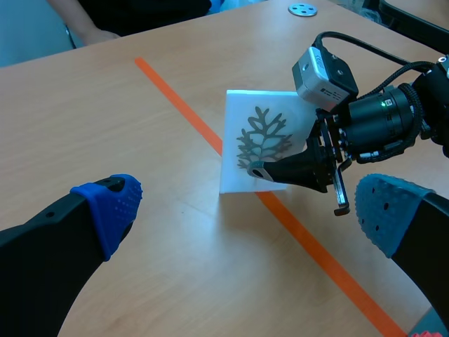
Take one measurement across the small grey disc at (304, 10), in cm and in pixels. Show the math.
Actual span ≈ 7.6 cm
Edge pixels: (288, 10), (317, 10)
Span in the image = 317 - 288 = 29 px
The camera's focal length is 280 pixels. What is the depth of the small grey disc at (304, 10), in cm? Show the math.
Depth = focal length × actual span / span in the image = 280 × 7.6 / 29 = 73.4 cm
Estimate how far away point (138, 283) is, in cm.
28.2
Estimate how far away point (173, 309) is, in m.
0.27
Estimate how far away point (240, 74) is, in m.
0.51
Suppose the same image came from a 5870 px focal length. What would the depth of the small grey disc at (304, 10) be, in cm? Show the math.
Depth = focal length × actual span / span in the image = 5870 × 7.6 / 29 = 1538.3 cm
